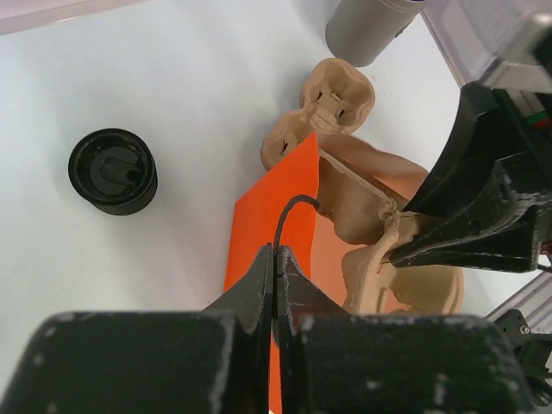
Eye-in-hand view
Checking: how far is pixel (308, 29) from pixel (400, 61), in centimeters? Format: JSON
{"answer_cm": 18.4}
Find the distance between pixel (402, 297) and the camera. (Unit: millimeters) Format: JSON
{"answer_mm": 256}
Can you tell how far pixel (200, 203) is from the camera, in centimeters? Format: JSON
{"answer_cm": 48.1}
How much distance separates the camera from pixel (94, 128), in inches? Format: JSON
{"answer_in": 18.0}
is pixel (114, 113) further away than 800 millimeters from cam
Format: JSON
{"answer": false}
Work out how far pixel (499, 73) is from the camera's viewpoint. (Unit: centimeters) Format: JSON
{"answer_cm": 10.0}
